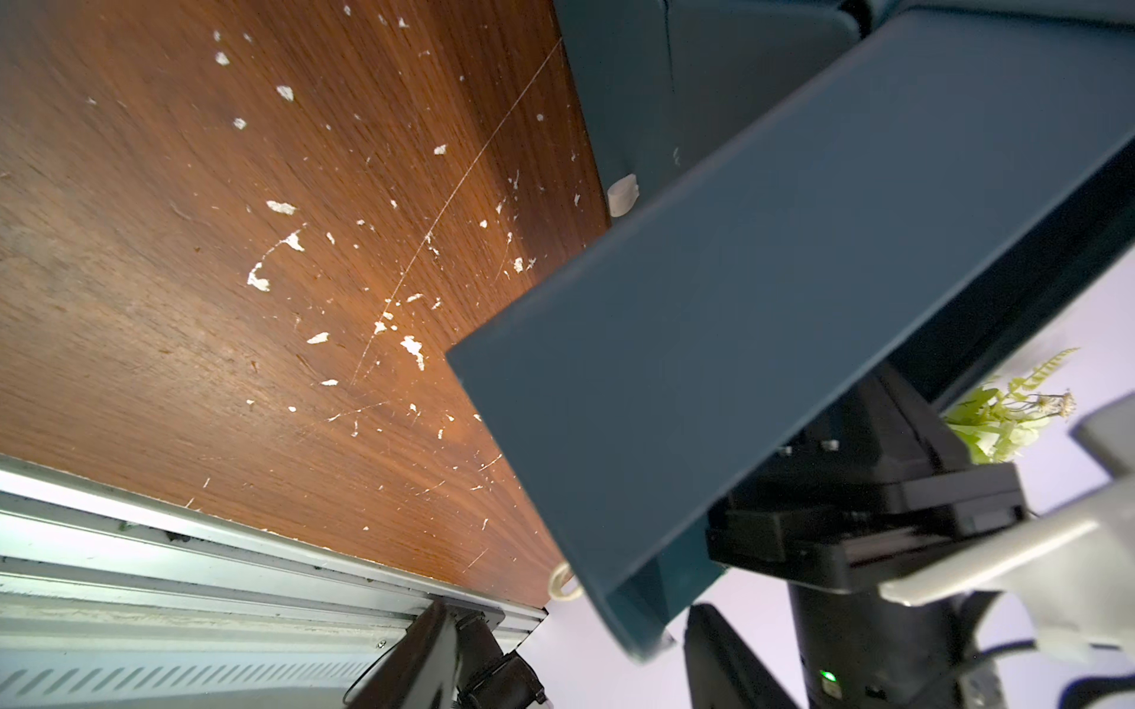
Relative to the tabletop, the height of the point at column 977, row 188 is 19.7 centimetres.
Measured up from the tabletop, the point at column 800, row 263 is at 18.4 centimetres.
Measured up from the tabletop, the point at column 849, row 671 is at 25.0 centimetres.
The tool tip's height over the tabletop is 18.7 centimetres.
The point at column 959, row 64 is 17.8 centimetres above the tabletop.
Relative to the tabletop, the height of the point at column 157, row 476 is 0.0 centimetres.
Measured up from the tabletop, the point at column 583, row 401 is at 17.3 centimetres.
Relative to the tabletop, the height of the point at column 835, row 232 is 18.4 centimetres.
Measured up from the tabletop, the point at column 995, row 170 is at 19.7 centimetres.
